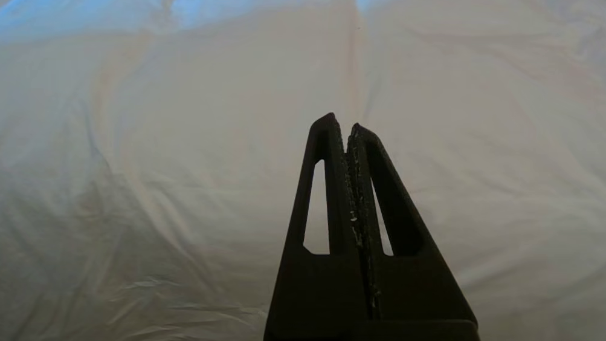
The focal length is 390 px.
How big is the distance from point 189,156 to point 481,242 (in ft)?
1.11

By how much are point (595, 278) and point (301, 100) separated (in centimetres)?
38.0

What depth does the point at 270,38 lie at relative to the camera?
57.1 centimetres

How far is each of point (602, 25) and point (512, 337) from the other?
46.6cm

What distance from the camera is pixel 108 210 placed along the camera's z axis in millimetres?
467

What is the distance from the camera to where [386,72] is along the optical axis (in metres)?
0.51

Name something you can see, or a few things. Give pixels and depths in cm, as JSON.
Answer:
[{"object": "duvet", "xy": [231, 85], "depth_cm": 50.2}]

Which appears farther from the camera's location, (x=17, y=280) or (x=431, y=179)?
(x=17, y=280)

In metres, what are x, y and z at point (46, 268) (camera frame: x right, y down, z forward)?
(-0.322, 0.123, 0.505)

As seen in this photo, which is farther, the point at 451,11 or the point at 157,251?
the point at 451,11

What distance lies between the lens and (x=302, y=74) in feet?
1.67

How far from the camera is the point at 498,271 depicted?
16.12 inches

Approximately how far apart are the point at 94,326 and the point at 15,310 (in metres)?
0.10

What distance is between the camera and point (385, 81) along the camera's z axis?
0.49 m

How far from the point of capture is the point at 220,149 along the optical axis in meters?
0.46

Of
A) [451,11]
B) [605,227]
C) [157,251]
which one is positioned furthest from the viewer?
[451,11]

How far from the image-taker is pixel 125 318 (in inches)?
21.33

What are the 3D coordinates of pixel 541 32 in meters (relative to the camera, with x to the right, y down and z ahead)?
(0.351, -0.204, 0.550)
